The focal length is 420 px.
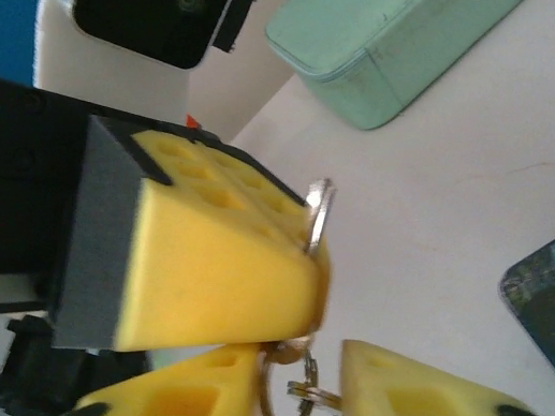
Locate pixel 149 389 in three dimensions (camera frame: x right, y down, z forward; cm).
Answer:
(-2.1, 3.0, 7.0)

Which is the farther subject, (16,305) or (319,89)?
(319,89)

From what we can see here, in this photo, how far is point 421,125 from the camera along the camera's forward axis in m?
0.414

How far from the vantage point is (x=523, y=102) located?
351mm

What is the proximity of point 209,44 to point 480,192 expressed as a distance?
0.273 m

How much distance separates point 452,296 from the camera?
30.4 cm

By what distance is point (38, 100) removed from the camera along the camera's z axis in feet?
0.362

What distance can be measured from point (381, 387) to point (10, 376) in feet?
1.330

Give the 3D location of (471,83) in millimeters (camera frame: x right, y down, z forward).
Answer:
(190, -122, 401)

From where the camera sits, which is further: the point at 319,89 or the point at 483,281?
the point at 319,89

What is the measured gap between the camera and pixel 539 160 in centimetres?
31.5

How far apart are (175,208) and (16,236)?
0.209 ft

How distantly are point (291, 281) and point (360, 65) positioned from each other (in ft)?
1.174

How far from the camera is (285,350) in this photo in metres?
0.085

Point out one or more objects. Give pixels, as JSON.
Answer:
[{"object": "dangling key ring", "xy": [281, 411]}]

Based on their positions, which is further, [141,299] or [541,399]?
[541,399]

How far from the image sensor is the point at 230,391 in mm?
69

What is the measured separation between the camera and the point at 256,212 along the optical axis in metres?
0.092
